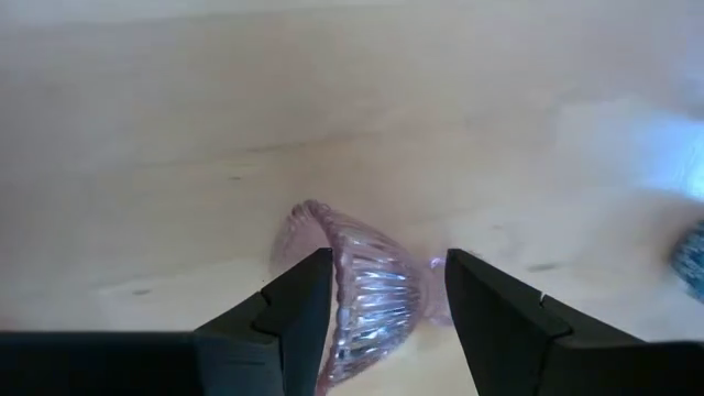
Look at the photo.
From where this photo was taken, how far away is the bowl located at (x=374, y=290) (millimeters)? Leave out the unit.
158
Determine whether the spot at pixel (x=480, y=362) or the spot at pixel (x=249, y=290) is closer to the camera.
spot at pixel (x=480, y=362)
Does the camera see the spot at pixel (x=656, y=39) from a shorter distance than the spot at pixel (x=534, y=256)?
Yep.
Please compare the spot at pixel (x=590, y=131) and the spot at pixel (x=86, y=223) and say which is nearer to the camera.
spot at pixel (x=86, y=223)
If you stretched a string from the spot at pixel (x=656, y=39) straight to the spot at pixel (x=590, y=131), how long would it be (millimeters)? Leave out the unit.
46
